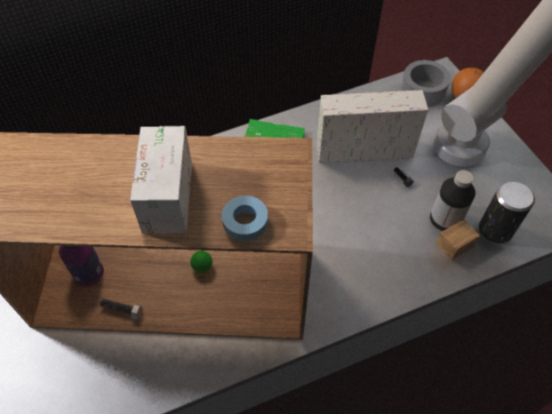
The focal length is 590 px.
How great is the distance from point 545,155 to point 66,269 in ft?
5.719

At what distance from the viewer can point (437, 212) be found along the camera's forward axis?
1156mm

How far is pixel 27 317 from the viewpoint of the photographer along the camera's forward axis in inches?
40.72

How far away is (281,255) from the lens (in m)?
1.143

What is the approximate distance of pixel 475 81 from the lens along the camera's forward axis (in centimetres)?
131.7

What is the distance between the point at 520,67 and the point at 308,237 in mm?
518

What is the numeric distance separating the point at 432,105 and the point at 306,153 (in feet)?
1.955

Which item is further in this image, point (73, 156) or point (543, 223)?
point (543, 223)

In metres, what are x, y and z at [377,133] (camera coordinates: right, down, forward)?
(0.206, -0.150, 1.211)

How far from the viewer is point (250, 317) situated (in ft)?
3.513

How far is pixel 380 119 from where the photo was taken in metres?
1.175

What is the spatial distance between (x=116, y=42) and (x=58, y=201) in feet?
2.248

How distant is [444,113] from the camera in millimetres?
1208

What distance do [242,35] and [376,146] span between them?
535 millimetres

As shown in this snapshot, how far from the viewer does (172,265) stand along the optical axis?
1.130 m

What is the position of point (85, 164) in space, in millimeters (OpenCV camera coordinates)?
(-288, -64, 872)

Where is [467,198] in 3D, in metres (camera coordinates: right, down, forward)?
(0.349, -0.015, 1.099)

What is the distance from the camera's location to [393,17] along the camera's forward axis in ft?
8.479

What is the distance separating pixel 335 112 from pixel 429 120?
0.297 meters
